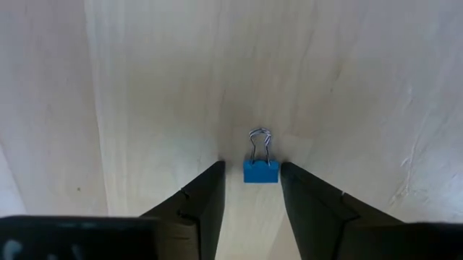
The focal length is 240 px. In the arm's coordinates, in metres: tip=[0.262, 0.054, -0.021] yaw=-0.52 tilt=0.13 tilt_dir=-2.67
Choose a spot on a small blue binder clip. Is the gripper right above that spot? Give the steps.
Small blue binder clip: at (259, 169)
Going straight down, the gripper lands at: (255, 173)
Offset right in the picture ≈ 0.002 m
Offset up in the picture ≈ 0.005 m
Picture right, in the arm's axes = (cos(yaw), sin(yaw)) = (cos(-0.52), sin(-0.52)) = (0.868, -0.497)
Picture up, in the arm's axes = (-sin(yaw), cos(yaw)) = (0.497, 0.868)
Move = offset right × picture right + offset up × picture up = 0.002 × (0.868, -0.497) + 0.005 × (0.497, 0.868) = (0.004, 0.003) m
New position = tip + move = (0.262, 0.054) + (0.004, 0.003) = (0.266, 0.057) m
Distance to move = √(0.004² + 0.003²) = 0.005 m
Lined up (within 0.02 m)? 0.005 < 0.02, so yes
